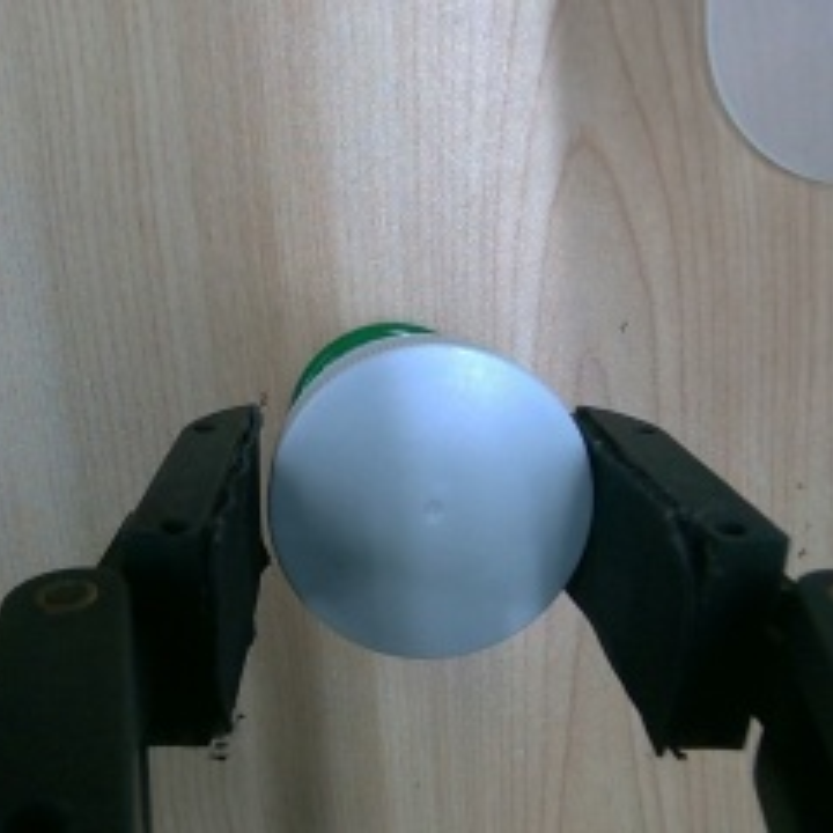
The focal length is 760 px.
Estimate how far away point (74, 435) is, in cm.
14.6
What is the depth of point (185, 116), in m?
0.14
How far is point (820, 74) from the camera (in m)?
0.14
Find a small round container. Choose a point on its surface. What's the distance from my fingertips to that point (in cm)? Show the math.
Where the fingertips would meet: at (408, 459), depth: about 11.2 cm
Small round container: at (432, 498), depth: about 8.8 cm
Ahead = object depth - fingertip depth = 8.8 - 11.2 = -2.4 cm
Right of the fingertips: about 0.1 cm
Down from the fingertips: about 0.3 cm
Straight-line distance = sqrt(ahead^2 + right^2 + down^2) = sqrt((-2.4)^2 + 0.1^2 + 0.3^2) = 2.4 cm
